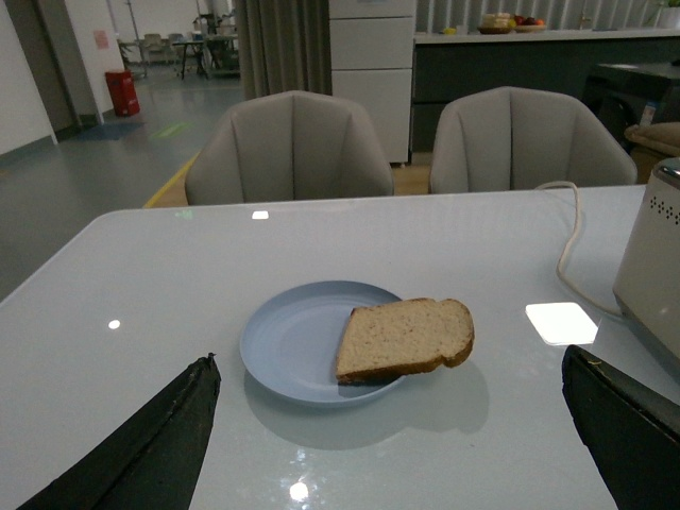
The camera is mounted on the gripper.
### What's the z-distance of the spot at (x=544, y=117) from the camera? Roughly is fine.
100 cm

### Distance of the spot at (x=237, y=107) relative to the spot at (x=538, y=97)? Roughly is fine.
73 cm

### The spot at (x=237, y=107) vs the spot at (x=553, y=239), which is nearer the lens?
The spot at (x=553, y=239)

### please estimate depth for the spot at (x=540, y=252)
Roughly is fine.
64 cm

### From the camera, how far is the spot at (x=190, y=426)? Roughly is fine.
9 cm

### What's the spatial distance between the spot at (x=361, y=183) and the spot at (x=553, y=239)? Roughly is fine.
43 cm

